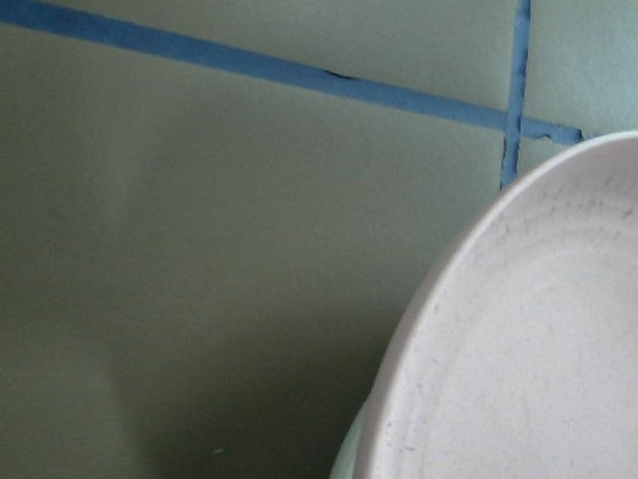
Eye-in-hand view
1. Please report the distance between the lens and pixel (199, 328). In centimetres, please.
21.8 cm
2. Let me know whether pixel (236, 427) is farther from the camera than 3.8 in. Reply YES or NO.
YES
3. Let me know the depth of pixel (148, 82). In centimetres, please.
20.6 cm
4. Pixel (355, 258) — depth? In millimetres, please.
246 mm
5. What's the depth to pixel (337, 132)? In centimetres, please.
24.1 cm
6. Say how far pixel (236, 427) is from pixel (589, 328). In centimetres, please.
14.2 cm
